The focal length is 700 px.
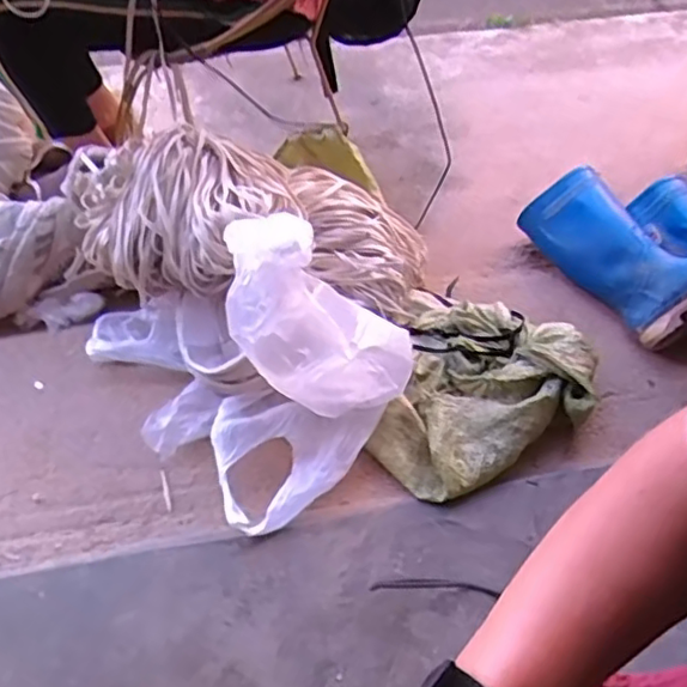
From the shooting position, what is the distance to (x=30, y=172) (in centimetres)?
128.1

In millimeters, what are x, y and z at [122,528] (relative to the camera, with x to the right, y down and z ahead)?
(-287, 240, 914)

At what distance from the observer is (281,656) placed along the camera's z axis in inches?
32.23

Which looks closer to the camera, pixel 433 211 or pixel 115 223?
pixel 115 223

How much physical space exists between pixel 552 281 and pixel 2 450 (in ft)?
2.830

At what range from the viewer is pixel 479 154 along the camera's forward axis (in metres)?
1.343

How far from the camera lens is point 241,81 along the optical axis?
1.481 meters

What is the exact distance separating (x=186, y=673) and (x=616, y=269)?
799 millimetres

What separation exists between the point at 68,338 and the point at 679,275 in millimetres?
899

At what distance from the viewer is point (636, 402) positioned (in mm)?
1011

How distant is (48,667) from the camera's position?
31.84 inches

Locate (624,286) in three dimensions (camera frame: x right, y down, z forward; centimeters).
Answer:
(41.5, -8.4, 104.1)

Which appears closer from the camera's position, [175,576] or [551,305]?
[175,576]

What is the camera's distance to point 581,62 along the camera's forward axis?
1463 millimetres

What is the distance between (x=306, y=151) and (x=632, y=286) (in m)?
0.589

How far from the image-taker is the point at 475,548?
88.5 centimetres

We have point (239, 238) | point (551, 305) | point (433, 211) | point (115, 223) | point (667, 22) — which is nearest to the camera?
point (239, 238)

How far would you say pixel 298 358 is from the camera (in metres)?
0.873

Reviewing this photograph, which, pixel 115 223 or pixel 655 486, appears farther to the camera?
pixel 115 223

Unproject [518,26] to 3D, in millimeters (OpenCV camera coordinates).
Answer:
(381, -687, 1530)

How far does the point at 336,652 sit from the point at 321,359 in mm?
345

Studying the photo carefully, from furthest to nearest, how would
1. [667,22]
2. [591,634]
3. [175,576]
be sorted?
[667,22] > [175,576] > [591,634]

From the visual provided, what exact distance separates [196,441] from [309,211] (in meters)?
0.360
